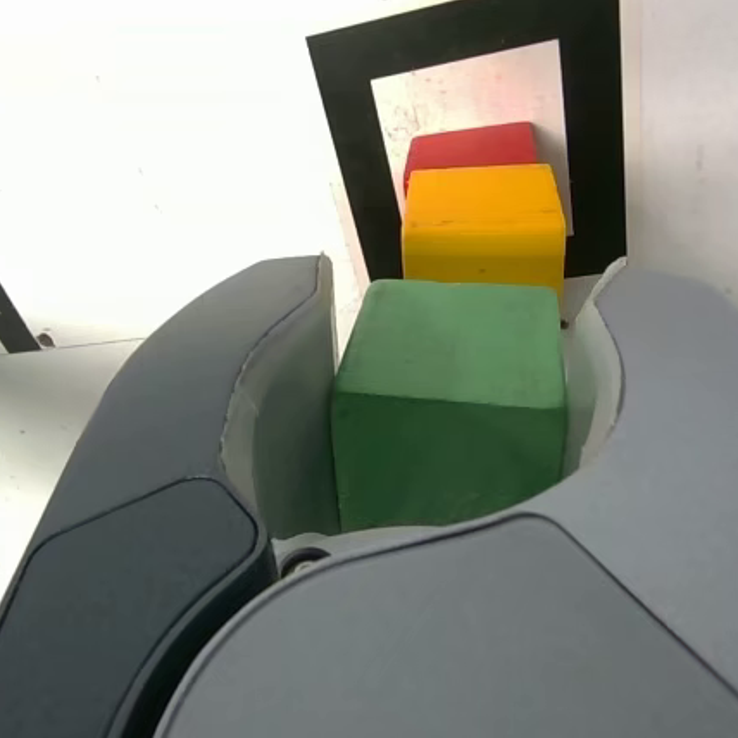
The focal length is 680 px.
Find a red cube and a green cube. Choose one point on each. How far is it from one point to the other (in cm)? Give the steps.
Red cube: at (473, 149), depth ~ 21.7 cm
Green cube: at (450, 399), depth ~ 10.9 cm
Difference in the image plane ~ 7.4 cm
Depth difference = 21.7 - 10.9 = 10.8 cm
Distance = sqrt(difference in the image plane**2 + depth difference**2) = sqrt(7.4**2 + 10.8**2) = 13.1 cm
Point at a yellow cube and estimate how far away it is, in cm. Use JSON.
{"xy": [483, 226], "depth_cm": 17.2}
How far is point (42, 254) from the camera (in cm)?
29.5
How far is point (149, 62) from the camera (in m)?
0.238
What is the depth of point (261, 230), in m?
0.269
